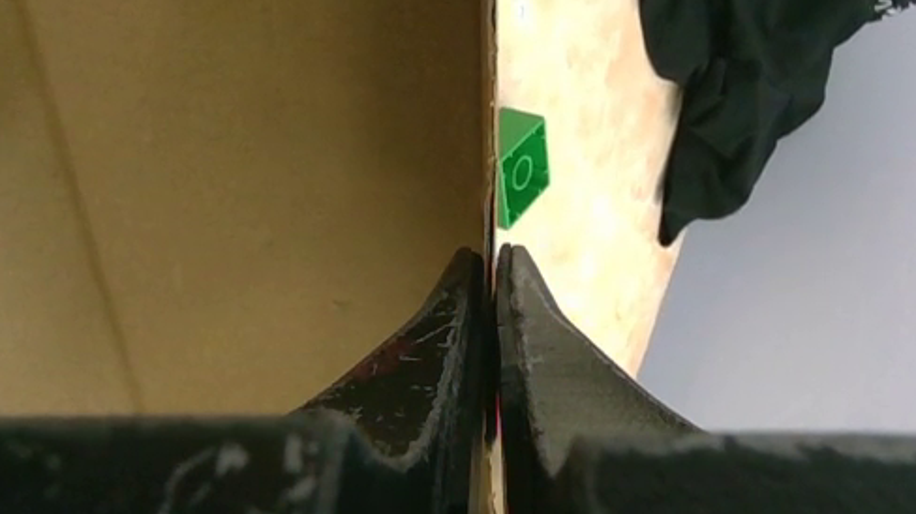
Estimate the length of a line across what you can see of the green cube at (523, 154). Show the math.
Real size ≈ 3.7 cm
Edges: (522, 213), (524, 113)
Size in pixels = √((524 − 522)² + (213 − 113)²) = 100 px
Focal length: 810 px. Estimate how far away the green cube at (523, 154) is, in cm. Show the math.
Depth = focal length × real size / size in pixels = 810 × 3.7 / 100 = 30.0 cm
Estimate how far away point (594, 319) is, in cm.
46.2
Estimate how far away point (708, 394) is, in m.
0.607
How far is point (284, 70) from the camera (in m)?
0.155
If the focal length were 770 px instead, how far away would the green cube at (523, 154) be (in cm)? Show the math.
Depth = focal length × real size / size in pixels = 770 × 3.7 / 100 = 28.5 cm
